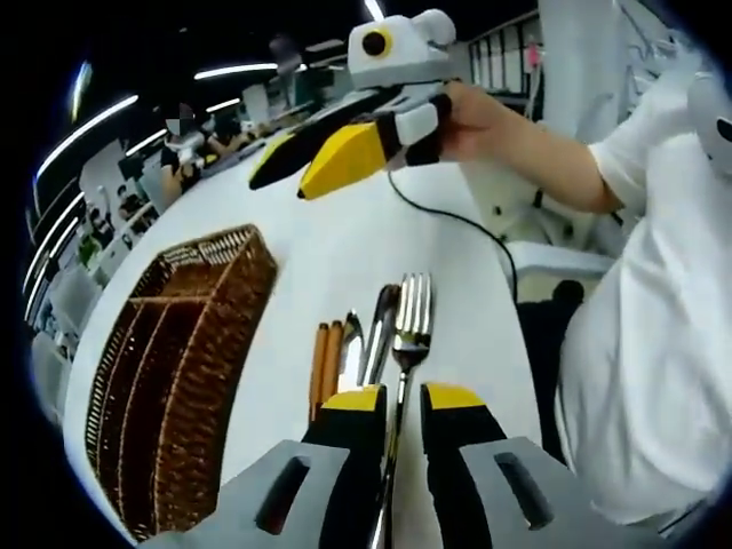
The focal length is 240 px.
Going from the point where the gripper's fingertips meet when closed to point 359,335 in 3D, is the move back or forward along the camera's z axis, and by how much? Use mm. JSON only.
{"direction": "forward", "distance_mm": 45}

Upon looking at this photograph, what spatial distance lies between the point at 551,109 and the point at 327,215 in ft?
6.857

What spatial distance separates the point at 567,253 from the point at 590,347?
0.749 ft

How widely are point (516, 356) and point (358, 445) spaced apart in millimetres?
119

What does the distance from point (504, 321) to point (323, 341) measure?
0.131 meters

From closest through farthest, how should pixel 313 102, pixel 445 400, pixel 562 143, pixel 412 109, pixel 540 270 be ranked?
1. pixel 445 400
2. pixel 412 109
3. pixel 562 143
4. pixel 540 270
5. pixel 313 102

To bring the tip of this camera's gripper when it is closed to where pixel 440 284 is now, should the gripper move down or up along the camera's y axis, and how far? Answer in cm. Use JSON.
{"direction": "up", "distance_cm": 4.9}

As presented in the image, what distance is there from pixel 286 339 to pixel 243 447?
95mm

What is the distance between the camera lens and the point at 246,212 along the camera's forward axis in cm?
36.8

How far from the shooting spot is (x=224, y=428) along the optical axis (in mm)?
124

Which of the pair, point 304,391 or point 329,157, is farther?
point 304,391

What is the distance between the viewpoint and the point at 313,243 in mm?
258

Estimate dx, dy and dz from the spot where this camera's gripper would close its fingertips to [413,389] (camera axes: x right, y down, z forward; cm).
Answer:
(1.6, 1.5, 1.4)

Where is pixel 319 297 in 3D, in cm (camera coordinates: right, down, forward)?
(-6.2, 1.3, 20.1)

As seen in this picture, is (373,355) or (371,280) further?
(371,280)

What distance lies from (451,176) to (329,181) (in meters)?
0.276

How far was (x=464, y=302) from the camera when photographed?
0.177 metres

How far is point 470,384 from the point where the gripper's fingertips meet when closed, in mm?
53

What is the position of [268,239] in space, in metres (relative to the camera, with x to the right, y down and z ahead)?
(-0.162, -0.056, 0.284)

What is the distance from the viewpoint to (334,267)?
0.224m

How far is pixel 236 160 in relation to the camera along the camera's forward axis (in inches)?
31.69

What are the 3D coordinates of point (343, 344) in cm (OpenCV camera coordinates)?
(-3.4, 4.4, 16.5)

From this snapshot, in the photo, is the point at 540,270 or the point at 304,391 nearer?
the point at 304,391

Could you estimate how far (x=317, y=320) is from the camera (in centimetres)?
18.5

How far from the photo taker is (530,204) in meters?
1.335

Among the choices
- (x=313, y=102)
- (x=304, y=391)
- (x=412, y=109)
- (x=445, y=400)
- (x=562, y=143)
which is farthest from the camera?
(x=313, y=102)

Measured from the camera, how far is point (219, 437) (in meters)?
0.117
